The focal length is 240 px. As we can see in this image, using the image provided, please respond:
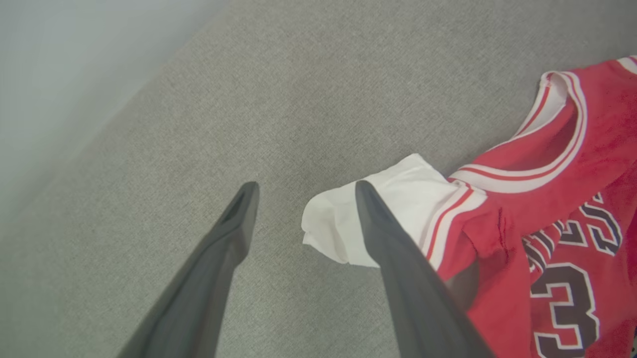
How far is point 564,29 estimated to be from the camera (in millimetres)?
227

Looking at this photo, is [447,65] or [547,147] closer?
[547,147]

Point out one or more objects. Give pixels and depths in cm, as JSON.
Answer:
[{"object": "white sleeve", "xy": [344, 219], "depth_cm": 19.6}]

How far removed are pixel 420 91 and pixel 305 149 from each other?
122 mm

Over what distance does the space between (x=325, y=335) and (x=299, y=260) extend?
70 millimetres

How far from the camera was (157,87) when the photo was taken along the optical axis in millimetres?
272

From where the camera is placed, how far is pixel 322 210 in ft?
0.667

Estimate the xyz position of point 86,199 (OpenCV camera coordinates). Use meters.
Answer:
(-0.257, 0.031, 0.259)

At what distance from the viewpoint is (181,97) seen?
261 millimetres

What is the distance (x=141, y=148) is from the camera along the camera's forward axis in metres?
0.258

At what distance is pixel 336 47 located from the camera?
0.243 m

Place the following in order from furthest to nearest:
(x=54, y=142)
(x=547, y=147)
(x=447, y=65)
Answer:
(x=54, y=142)
(x=447, y=65)
(x=547, y=147)

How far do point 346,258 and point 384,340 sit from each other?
89 millimetres

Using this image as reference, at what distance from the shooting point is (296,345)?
0.212 meters

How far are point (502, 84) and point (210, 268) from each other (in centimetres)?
27.9

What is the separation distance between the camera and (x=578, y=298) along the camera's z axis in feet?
0.589

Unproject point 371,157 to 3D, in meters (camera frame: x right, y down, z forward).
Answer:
(0.049, -0.012, 0.224)

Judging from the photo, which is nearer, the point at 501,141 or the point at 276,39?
the point at 501,141
